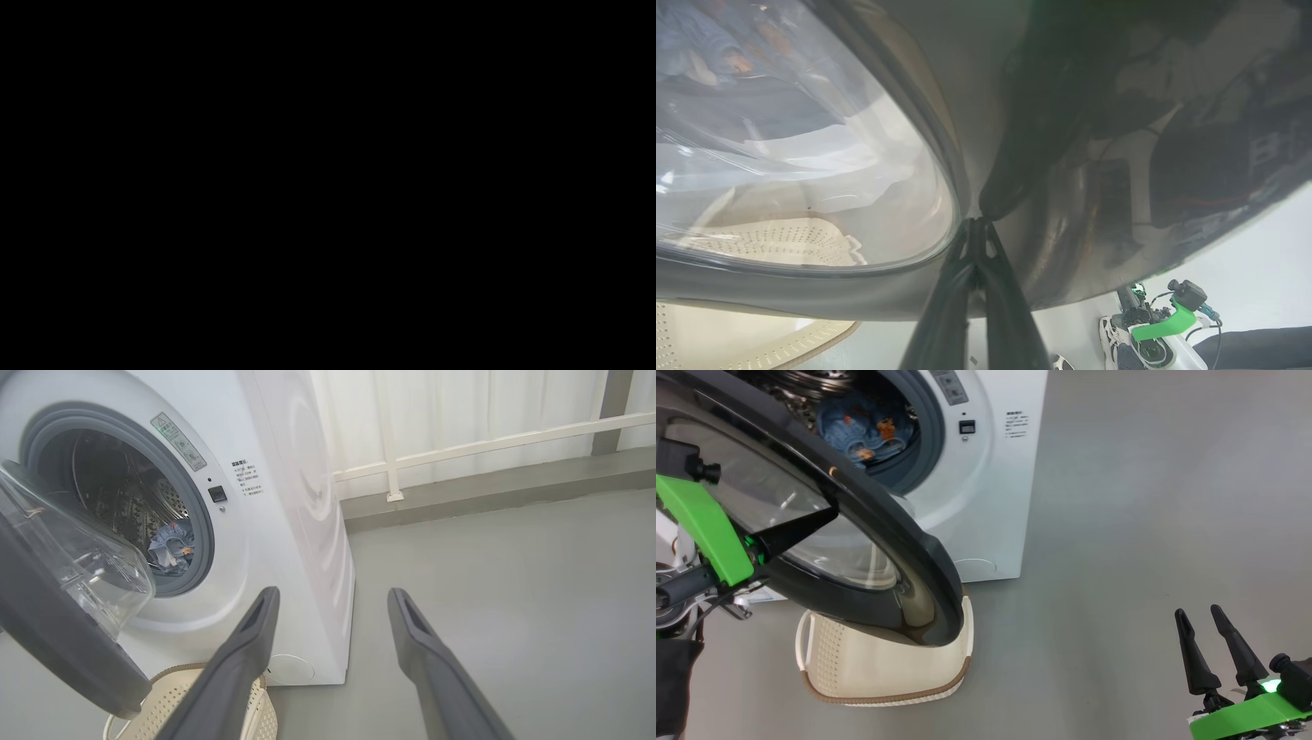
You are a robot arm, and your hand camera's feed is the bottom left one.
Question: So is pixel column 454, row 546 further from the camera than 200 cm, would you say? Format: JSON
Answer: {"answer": false}

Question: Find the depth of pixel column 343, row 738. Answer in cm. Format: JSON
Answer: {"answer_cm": 50.2}

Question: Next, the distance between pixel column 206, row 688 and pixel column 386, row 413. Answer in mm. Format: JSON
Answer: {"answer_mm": 1311}

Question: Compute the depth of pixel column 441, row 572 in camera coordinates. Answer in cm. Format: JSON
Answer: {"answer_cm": 87.6}

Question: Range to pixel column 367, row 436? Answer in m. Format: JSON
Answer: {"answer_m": 1.279}

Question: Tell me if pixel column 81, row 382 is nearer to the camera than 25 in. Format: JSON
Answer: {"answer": true}

